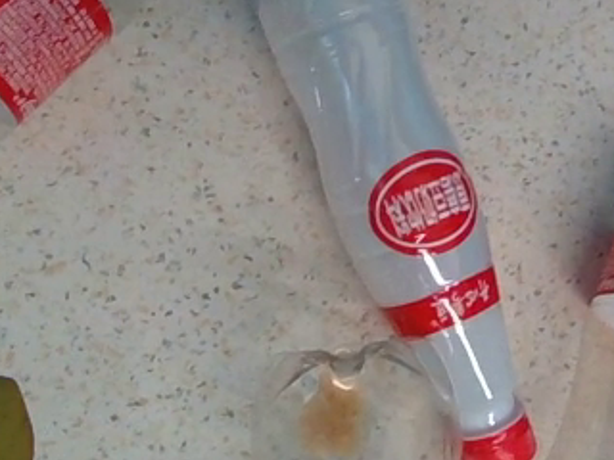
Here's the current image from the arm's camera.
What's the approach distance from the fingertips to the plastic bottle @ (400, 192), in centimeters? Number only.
16.1
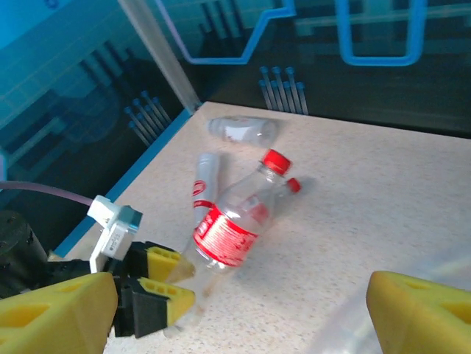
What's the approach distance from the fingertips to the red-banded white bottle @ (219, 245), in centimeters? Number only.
17.0
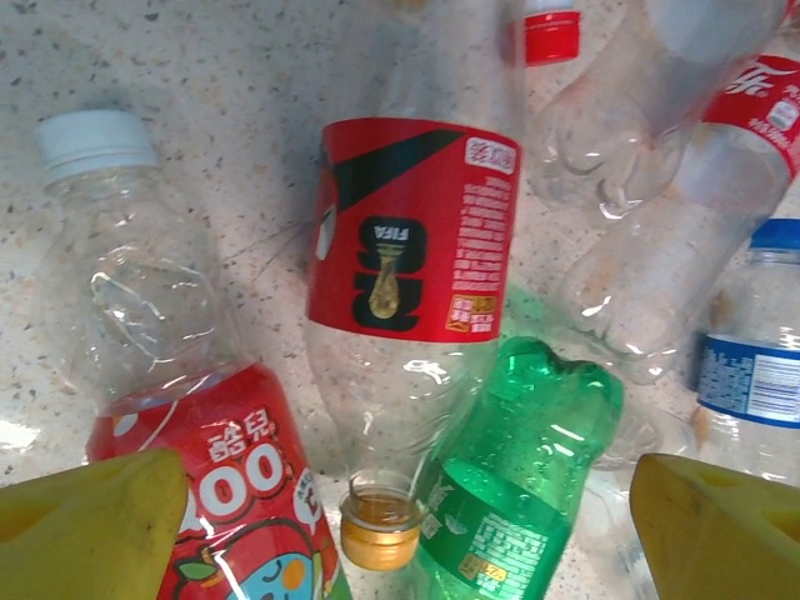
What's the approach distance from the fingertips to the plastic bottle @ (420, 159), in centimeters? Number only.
7.4
